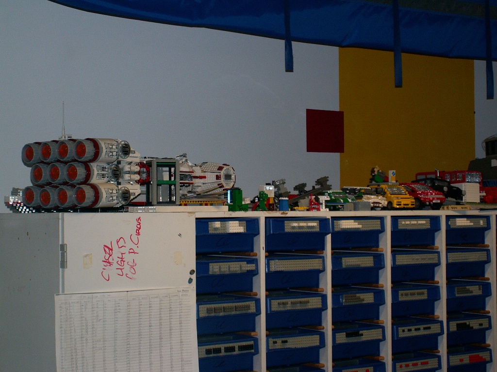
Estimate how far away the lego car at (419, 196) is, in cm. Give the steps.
Opposite edges: (399, 183), (444, 201)
Real span: about 17.2 cm
Span in the image = sqrt((444 - 399)^2 + (201 - 183)^2) = 48 px
Focal length: about 990 px
Distance = focal length * real span / span in the image = 990 * 17.2 / 48 = 354.8 cm
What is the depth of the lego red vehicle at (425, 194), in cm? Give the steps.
Opposite edges: (399, 183), (445, 200)
Real span: about 17.1 cm
Span in the image = sqrt((445 - 399)^2 + (200 - 183)^2) = 49 px
Distance = focal length * real span / span in the image = 990 * 17.1 / 49 = 345.5 cm
